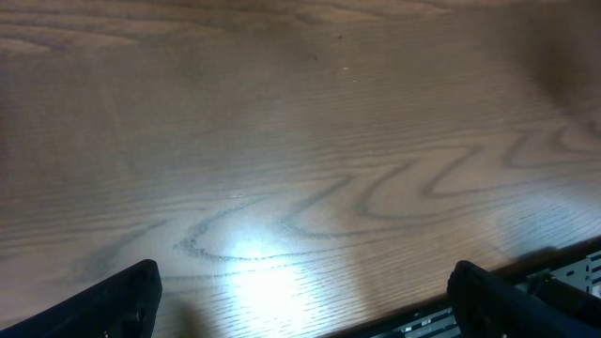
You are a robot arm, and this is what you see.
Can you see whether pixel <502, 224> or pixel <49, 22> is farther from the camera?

Pixel <502, 224>.

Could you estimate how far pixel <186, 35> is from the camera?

31.2 centimeters.

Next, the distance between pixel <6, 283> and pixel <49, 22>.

25.3 centimeters.

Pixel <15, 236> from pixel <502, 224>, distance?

59.8 centimeters.

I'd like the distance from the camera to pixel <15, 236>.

29.2 centimeters.

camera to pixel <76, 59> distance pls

28.9 centimeters.

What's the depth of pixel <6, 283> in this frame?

29.4 centimeters.

